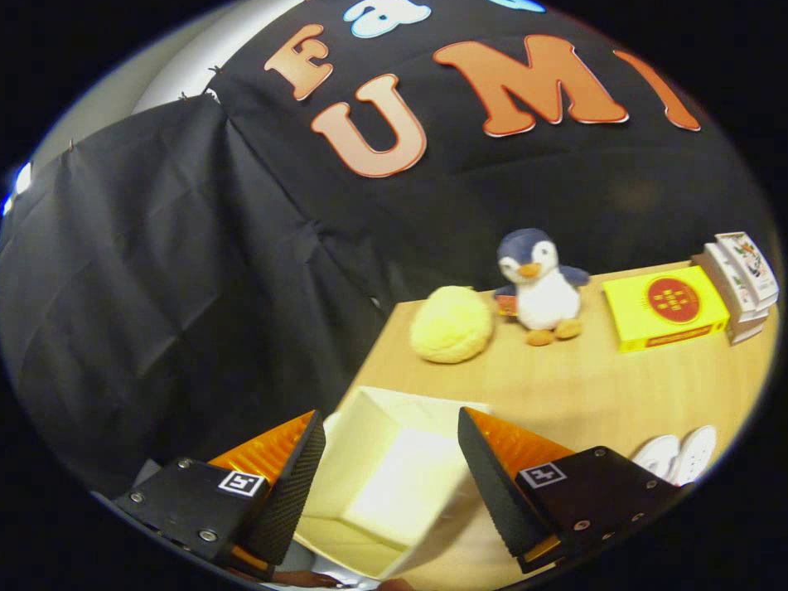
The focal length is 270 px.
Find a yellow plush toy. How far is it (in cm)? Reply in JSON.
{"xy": [452, 328], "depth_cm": 44.8}
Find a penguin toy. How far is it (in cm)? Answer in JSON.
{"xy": [547, 283], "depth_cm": 39.2}
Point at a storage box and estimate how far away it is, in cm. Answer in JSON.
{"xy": [393, 492], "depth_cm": 31.3}
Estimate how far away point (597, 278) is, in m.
0.464
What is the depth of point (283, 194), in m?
0.871
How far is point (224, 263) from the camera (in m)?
0.778
